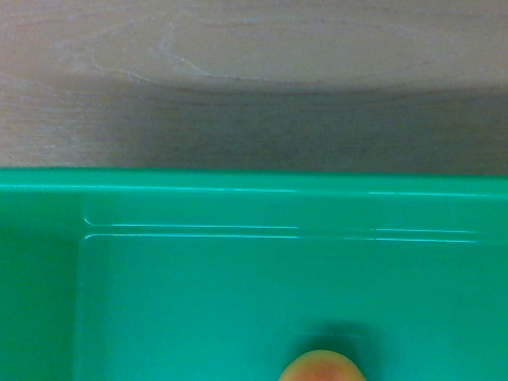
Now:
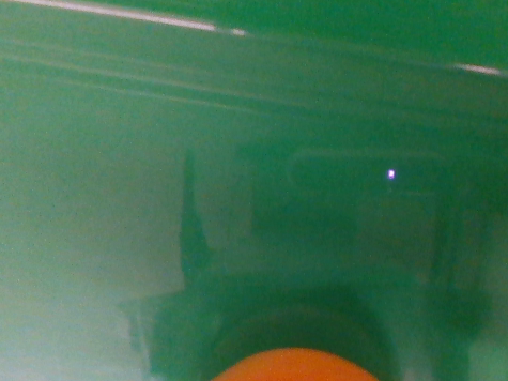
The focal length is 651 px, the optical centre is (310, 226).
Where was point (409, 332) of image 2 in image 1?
[361, 341]
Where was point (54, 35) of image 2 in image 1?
[217, 248]
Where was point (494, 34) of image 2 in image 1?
[375, 226]
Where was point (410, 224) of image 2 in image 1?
[355, 299]
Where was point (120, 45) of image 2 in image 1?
[241, 248]
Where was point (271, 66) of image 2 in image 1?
[296, 248]
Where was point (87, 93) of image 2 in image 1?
[231, 267]
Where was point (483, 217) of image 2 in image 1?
[383, 293]
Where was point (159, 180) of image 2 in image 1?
[260, 295]
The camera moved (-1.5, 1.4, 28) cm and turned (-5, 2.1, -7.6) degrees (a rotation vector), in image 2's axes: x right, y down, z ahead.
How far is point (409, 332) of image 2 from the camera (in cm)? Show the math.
Match in image 1: (361, 341)
Lens distortion: small
Corrected for the turn = (361, 341) rotated by (5, -2.1, 7.6) degrees = (325, 287)
Disparity in x = 325 − 409 = -84 px
Pixels from centre = 325 − 310 = 15 px
Depth = (focal length × move right − pixels from centre × move ahead) / disparity = (651 × (-1.5) − 15 × 28) / (-84) = (-976.5 − 420) / (-84) = -1396.5 / (-84) = 16.6 cm
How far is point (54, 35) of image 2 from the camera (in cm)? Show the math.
Match in image 1: (217, 248)
Lens distortion: small
Corrected for the turn = (217, 248) rotated by (5, -2.1, 7.6) degrees = (194, 177)
Disparity in y = 177 − 35 = 142 px
Pixels from centre = 177 − 226 = -49 px
Depth = (focal length × move down − pixels from centre × move ahead) / disparity = (651 × 1.4 − (-49) × 28) / 142 = (911.4 − (-1372)) / 142 = 2283.4 / 142 = 16.1 cm
